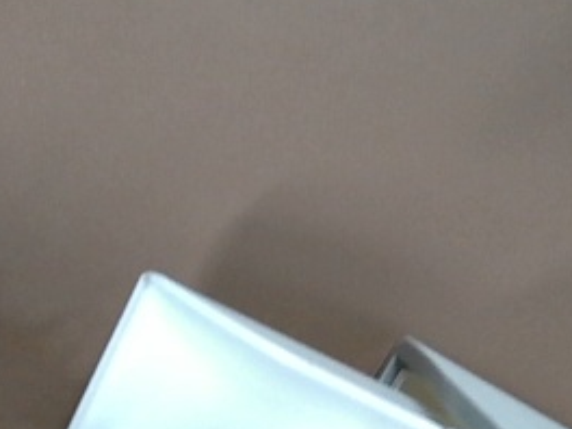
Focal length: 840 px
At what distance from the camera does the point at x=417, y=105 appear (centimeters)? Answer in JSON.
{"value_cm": 50.5}
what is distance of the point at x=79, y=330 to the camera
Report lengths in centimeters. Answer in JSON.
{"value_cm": 50.2}
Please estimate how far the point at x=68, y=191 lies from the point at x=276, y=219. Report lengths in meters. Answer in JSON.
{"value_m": 0.125}
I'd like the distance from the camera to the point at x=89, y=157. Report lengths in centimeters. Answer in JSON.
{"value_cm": 49.3}
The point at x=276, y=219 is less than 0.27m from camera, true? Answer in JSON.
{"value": false}
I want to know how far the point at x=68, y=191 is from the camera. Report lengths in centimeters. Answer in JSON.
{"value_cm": 49.4}
